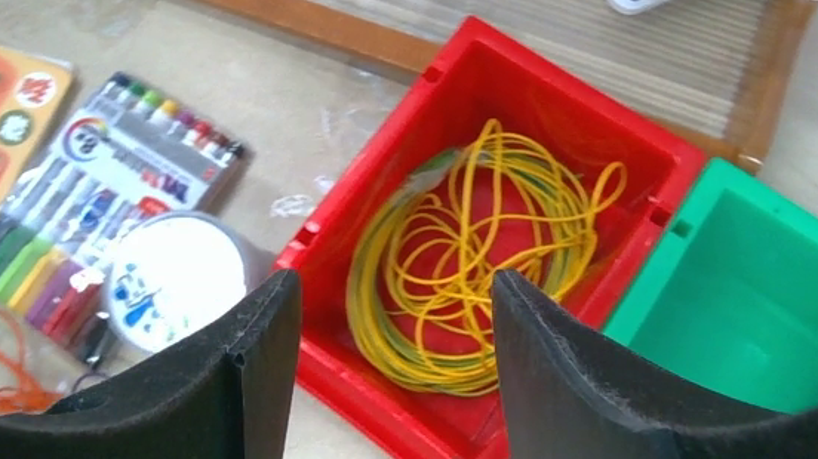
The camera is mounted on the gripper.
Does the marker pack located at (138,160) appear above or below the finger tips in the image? above
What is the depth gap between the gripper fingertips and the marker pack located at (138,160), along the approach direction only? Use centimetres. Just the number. 15.9
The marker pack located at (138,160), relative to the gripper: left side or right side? left
